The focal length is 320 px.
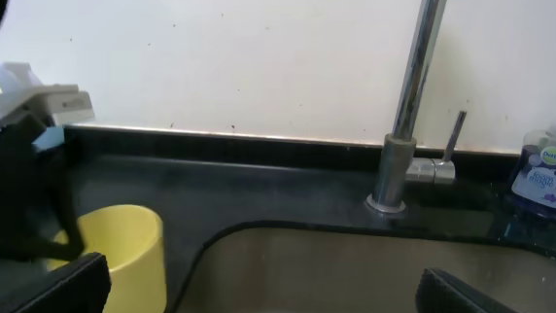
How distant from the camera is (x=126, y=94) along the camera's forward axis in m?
0.480

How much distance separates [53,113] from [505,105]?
0.546 m

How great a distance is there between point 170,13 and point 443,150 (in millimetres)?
435

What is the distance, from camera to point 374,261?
1.220ft

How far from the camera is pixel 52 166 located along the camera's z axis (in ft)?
0.631

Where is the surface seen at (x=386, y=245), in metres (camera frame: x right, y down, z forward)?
(0.125, 0.104, 0.372)

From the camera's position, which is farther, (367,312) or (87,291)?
(367,312)

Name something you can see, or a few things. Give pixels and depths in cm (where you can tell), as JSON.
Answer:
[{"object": "yellow cup", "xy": [124, 260]}, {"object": "soap bottle", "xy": [544, 178], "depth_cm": 40.6}]

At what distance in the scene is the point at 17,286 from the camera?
10.72 inches

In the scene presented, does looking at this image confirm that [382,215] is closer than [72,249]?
No

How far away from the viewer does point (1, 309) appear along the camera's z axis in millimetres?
61

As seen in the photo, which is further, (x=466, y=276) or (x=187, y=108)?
(x=187, y=108)

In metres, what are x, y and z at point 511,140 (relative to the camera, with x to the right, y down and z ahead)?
(0.346, -0.023, 0.487)

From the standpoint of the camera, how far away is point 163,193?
419mm

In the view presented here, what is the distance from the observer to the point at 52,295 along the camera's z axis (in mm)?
70

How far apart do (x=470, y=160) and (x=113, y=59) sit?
0.550 m

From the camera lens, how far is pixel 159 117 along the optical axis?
49.2cm

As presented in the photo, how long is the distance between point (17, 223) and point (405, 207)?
1.306 ft
